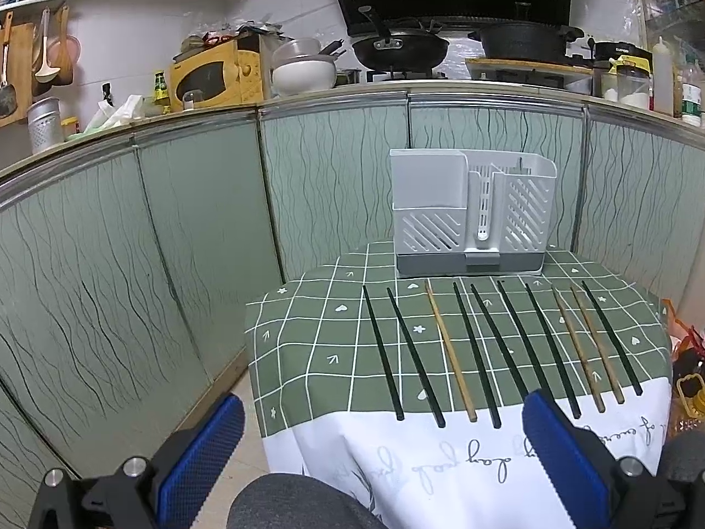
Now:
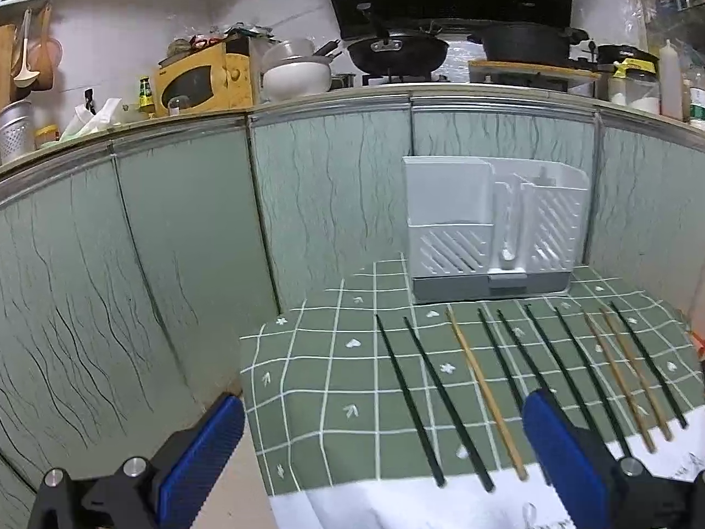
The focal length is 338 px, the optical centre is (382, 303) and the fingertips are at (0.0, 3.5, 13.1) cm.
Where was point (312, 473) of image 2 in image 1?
[298, 411]
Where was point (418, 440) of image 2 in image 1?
[386, 384]
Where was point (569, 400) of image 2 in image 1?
[525, 360]
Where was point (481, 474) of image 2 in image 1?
[436, 413]
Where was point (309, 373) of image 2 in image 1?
[301, 331]
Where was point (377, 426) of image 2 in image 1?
[353, 371]
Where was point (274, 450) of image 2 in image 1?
[269, 395]
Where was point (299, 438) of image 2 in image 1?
[289, 381]
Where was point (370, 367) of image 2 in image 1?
[353, 327]
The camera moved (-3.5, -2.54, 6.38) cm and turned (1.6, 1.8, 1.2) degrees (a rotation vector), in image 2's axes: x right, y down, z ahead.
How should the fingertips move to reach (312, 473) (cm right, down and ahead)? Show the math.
Match in image 1: (298, 411)
Lens distortion: too large to triangulate
Estimated depth ≈ 26.3 cm
Right of the camera ≈ -6.0 cm
Down from the camera ≈ 14.8 cm
From the fingertips = (right, down, depth) - fingertips = (-6.0, 14.8, 26.3) - (0.0, 3.5, 13.1) = (-6.0, 11.3, 13.2) cm
If I closed now, would that point be between the fingertips? no
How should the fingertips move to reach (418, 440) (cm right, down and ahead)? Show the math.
Match in image 1: (386, 384)
Lens distortion: too large to triangulate
Estimated depth ≈ 26.7 cm
Right of the camera ≈ 3.1 cm
Down from the camera ≈ 11.6 cm
From the fingertips = (right, down, depth) - fingertips = (3.1, 11.6, 26.7) - (0.0, 3.5, 13.1) = (3.1, 8.1, 13.6) cm
If I closed now, would that point be between the fingertips? no
